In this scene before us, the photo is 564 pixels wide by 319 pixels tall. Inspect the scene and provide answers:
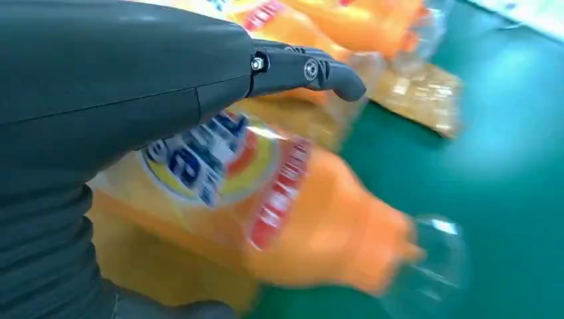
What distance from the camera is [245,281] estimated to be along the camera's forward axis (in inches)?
7.26

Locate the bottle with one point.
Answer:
(279, 212)

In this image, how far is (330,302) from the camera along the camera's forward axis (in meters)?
0.185

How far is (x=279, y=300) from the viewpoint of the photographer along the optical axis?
0.597 ft

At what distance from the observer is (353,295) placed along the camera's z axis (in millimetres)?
189

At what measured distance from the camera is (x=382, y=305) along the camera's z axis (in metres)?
0.188

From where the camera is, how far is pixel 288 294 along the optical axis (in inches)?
7.24
